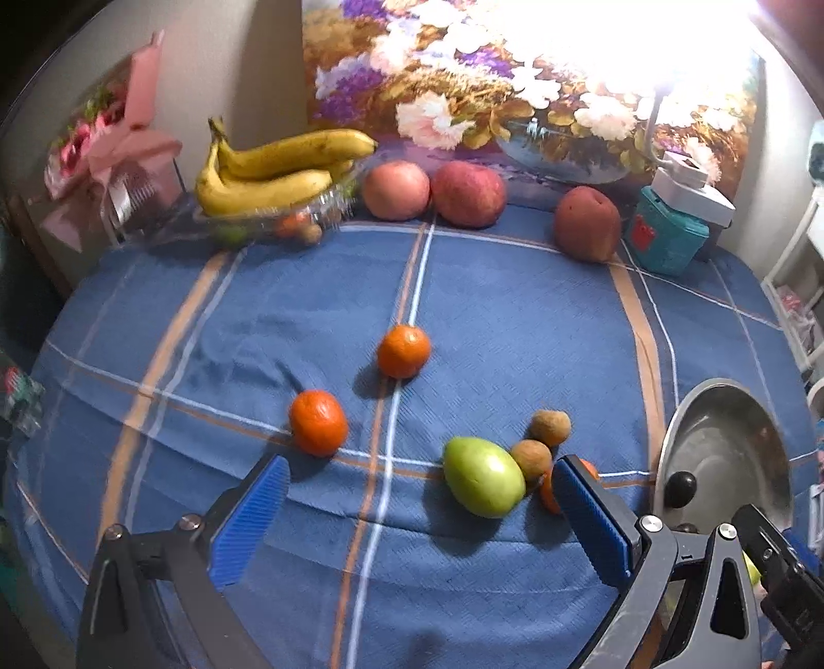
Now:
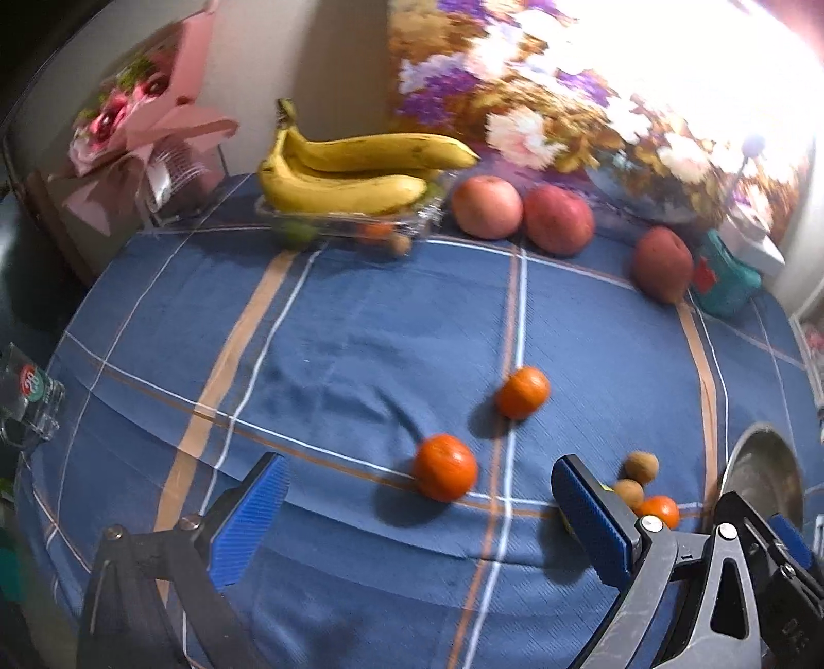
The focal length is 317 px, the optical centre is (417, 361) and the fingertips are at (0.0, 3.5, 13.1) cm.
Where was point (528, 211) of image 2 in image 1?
[434, 188]
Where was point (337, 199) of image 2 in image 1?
[253, 199]
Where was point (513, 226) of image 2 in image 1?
[419, 204]
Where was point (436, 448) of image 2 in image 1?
[302, 401]
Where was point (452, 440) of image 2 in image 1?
[320, 394]
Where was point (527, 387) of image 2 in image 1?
[402, 345]
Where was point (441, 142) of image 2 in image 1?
[340, 136]
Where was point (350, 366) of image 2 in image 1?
[257, 341]
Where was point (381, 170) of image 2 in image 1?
[297, 169]
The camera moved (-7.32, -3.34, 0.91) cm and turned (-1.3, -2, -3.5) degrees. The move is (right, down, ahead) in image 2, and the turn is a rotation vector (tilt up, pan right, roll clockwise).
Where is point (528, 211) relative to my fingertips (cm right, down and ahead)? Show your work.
Match in image 1: (434, 188)
Lens distortion: too large to triangulate
Estimated depth ≈ 28.3 cm
Right of the camera ≈ 11.3 cm
Down from the camera ≈ -15.3 cm
From the fingertips = (right, down, depth) - fingertips = (11.3, -15.3, 28.3) - (0.0, 3.5, 13.1) = (11.3, -18.8, 15.2) cm
Between the fingers? no
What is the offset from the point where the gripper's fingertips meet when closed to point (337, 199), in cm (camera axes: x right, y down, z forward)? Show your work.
Match in image 1: (253, 199)
Lens distortion: too large to triangulate
Estimated depth ≈ 24.8 cm
Right of the camera ≈ -7.1 cm
Down from the camera ≈ -14.4 cm
From the fingertips = (right, down, depth) - fingertips = (-7.1, -14.4, 24.8) - (0.0, 3.5, 13.1) = (-7.1, -17.9, 11.7) cm
Between the fingers? no
